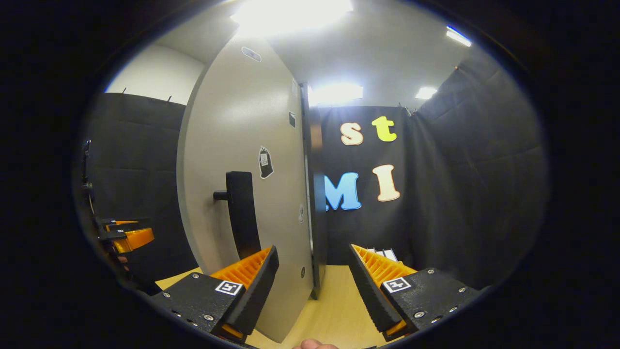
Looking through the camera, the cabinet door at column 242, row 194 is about 13.2 cm away.
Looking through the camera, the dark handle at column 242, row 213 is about 12.9 cm away.
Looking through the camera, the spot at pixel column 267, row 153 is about 24.5 cm away.
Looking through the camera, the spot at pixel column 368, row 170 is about 110.8 cm away.
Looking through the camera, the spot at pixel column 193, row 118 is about 10.3 cm away.
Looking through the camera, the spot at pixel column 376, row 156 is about 112.6 cm away.
